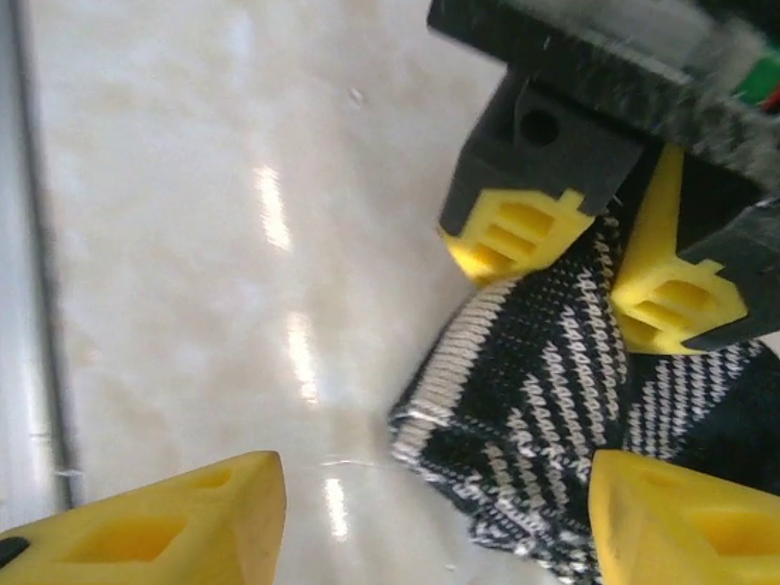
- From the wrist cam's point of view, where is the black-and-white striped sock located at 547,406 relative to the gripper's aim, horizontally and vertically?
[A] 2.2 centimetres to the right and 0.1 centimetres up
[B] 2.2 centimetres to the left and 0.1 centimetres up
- [A]
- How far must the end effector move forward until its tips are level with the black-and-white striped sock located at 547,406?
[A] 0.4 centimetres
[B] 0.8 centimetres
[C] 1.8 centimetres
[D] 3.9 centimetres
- [C]
